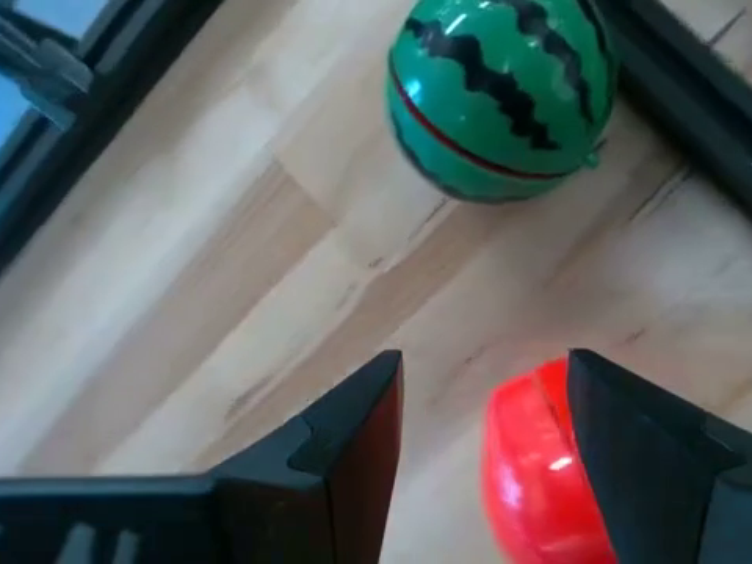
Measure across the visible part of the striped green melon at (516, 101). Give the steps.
True size ≈ 5.7 cm
Opposite edges: (386, 101), (613, 101)
Size in the image = 613 − 386 = 227 px
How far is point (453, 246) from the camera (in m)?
0.178
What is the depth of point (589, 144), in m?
0.130
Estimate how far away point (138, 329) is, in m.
0.216
